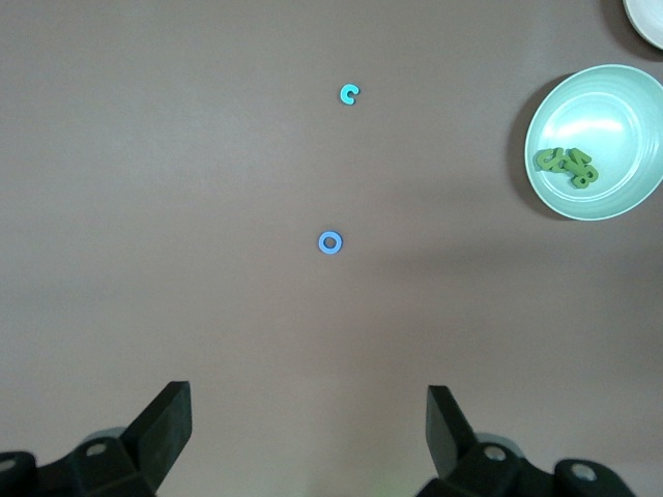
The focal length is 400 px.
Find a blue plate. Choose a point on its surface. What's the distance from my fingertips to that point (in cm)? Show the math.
Where the fingertips would meet: pixel (309, 404), depth ≈ 16.4 cm
Blue plate: pixel (604, 111), depth ≈ 53.1 cm
Forward = object depth - fingertip depth = 53.1 - 16.4 = 36.7 cm
Right of the fingertips ≈ 37.1 cm
Down from the fingertips ≈ -25.2 cm
Distance = √(forward² + right² + down²) = √(36.7² + 37.1² + (-25.2)²) = 58.0 cm
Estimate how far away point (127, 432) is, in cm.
11.6
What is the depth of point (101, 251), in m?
0.585
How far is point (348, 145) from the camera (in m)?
0.549
